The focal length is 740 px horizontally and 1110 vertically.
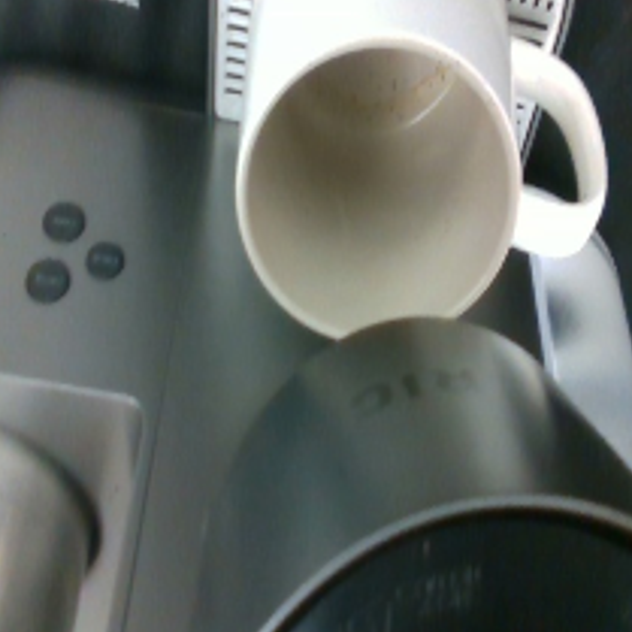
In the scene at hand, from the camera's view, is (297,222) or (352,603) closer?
(352,603)

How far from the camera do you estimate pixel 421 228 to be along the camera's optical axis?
29.9 cm

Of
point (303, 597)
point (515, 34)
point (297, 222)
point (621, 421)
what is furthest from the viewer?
point (621, 421)

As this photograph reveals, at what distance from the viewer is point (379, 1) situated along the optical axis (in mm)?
225

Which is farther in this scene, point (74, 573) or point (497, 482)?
point (74, 573)

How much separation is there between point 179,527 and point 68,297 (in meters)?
0.081

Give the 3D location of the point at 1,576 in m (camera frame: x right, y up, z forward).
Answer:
(-0.112, -0.062, 0.270)

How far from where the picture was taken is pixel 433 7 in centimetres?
22.7

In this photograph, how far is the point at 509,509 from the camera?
111 mm

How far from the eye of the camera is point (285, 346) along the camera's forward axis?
290mm

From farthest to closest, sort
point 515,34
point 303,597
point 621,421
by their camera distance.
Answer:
point 621,421 → point 515,34 → point 303,597

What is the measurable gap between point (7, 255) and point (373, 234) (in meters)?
0.145

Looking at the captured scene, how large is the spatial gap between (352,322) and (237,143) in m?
0.097

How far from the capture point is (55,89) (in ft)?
1.133

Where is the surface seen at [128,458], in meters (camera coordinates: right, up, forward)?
(-0.072, -0.037, 0.288)

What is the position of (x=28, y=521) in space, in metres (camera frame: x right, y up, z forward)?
(-0.108, -0.052, 0.284)

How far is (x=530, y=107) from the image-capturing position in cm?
32.9

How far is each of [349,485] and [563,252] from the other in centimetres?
16.6

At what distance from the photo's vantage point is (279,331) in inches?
11.58

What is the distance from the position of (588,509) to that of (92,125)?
0.276 meters

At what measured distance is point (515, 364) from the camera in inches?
6.00

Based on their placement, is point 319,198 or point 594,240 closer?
point 319,198

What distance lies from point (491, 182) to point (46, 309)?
16.8 centimetres
